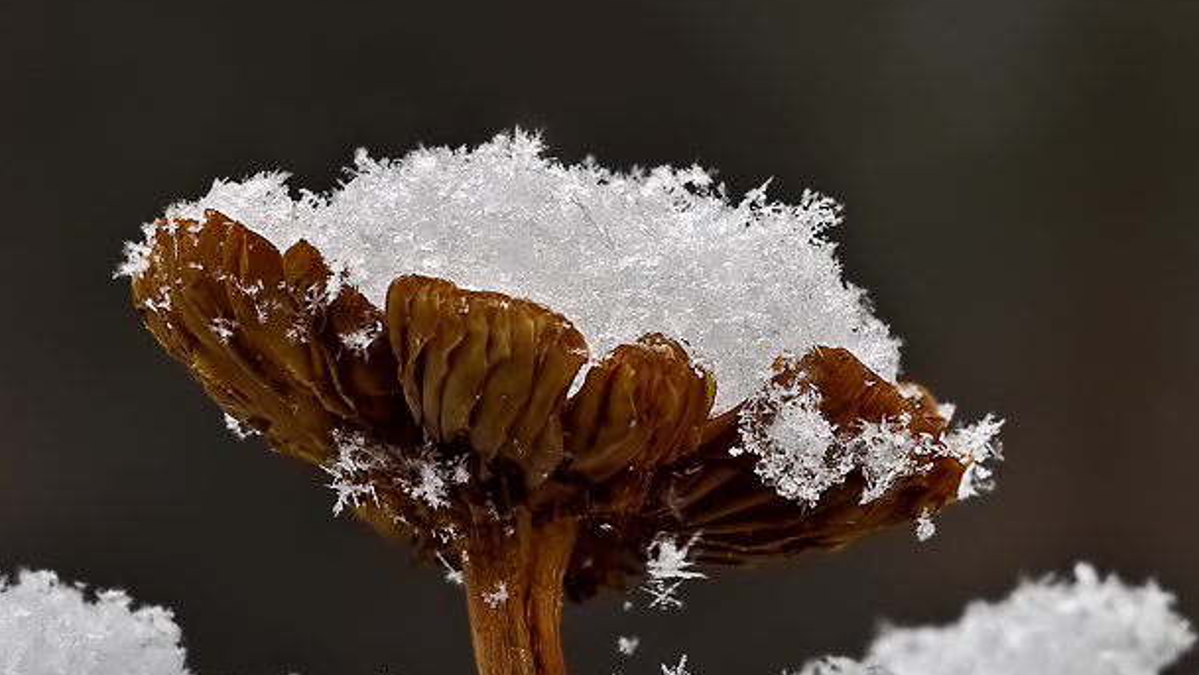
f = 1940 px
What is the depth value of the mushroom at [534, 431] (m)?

0.062 m

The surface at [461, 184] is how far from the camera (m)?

0.064 m

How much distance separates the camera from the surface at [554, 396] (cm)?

6.1 cm

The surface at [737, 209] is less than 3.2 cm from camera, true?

no

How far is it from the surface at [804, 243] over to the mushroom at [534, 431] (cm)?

1.2 cm

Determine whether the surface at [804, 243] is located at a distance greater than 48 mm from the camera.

yes

